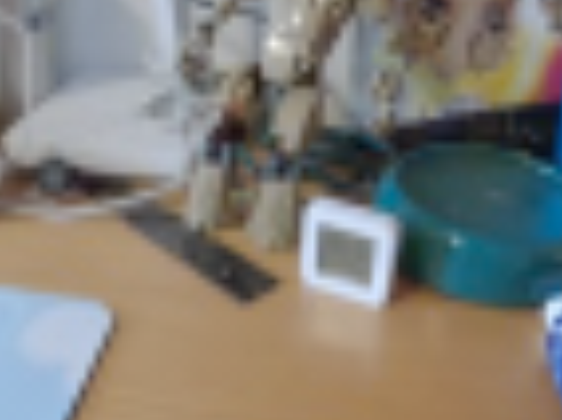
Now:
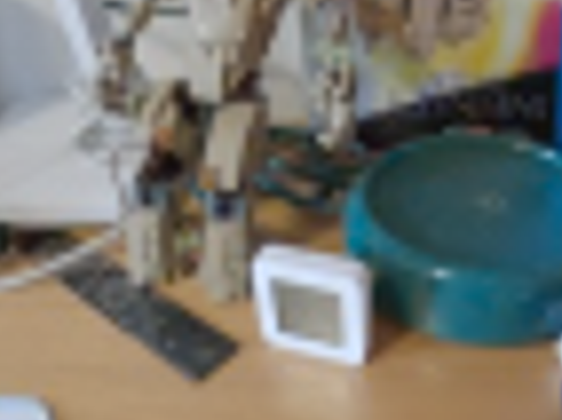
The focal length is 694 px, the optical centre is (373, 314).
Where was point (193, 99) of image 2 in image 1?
[265, 79]
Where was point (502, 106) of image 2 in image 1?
[511, 131]
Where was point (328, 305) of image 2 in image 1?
[363, 248]
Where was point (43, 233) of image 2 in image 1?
[108, 180]
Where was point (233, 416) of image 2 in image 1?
[271, 331]
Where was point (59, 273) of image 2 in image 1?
[122, 211]
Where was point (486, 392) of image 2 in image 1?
[482, 339]
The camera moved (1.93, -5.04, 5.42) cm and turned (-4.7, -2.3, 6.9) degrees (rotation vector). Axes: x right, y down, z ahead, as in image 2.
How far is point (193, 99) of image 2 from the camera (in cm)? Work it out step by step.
Match in image 1: (265, 79)
Lens distortion: too large to triangulate
Depth by eye ≈ 28.5 cm
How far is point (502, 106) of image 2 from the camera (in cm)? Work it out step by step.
Match in image 1: (511, 131)
Lens distortion: too large to triangulate
Depth by eye ≈ 35.7 cm
